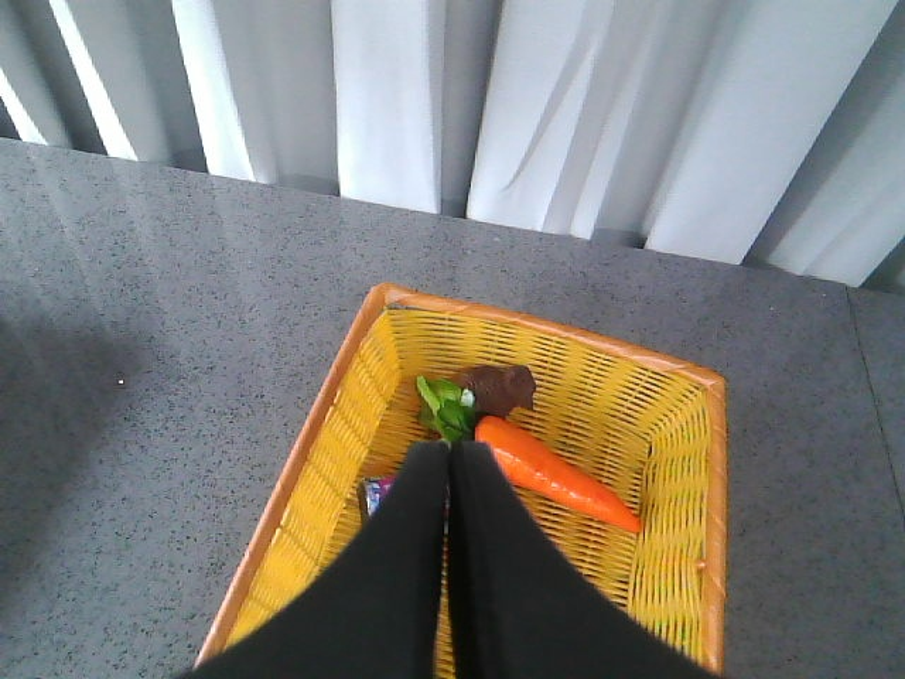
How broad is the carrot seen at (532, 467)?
about 28 millimetres
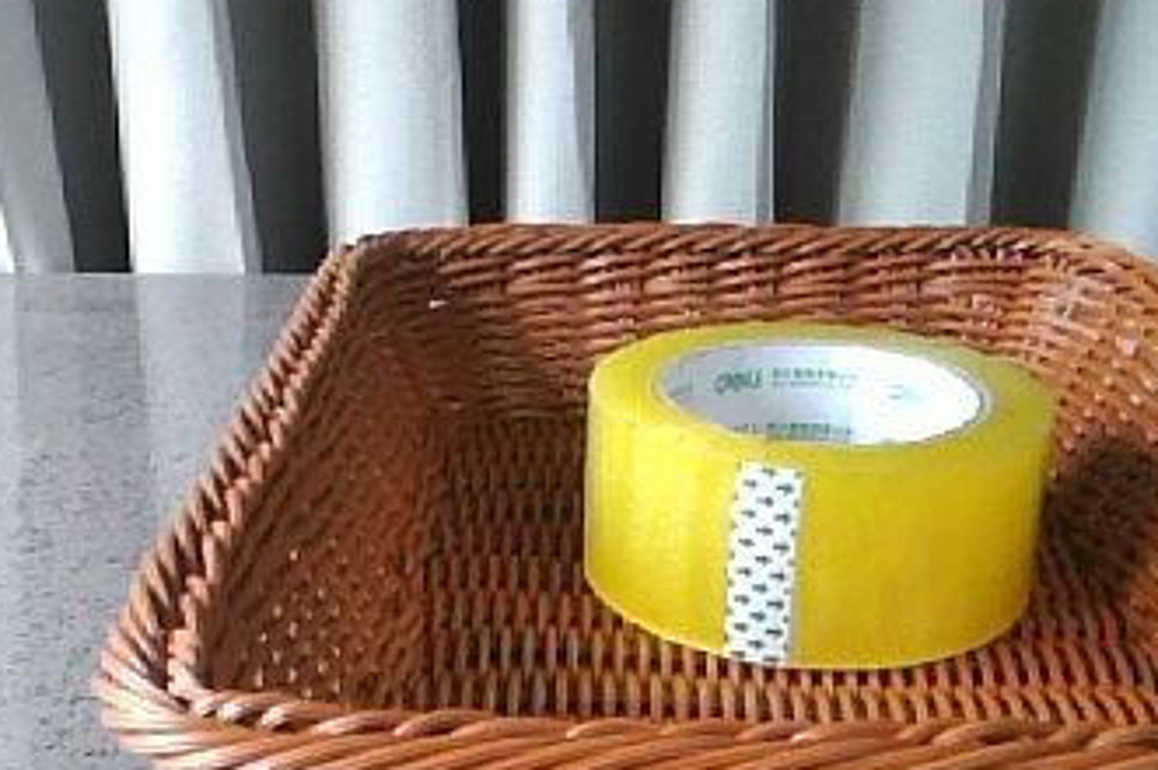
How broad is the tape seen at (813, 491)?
about 105 millimetres
